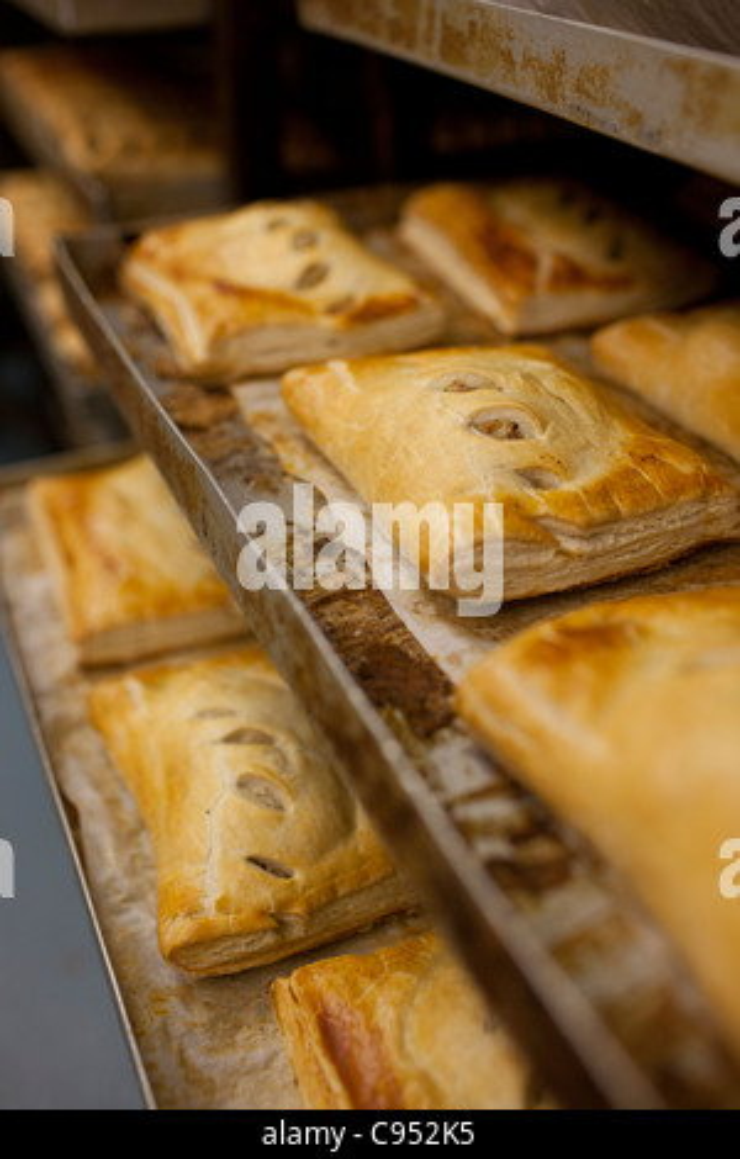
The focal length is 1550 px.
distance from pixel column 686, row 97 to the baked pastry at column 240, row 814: 26.4 cm.
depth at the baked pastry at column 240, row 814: 51.5 cm.
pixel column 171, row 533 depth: 68.4 cm.
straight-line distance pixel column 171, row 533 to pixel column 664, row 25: 33.4 cm.
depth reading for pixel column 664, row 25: 42.9 cm.
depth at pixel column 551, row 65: 44.4 cm.
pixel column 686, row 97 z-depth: 40.0 cm.
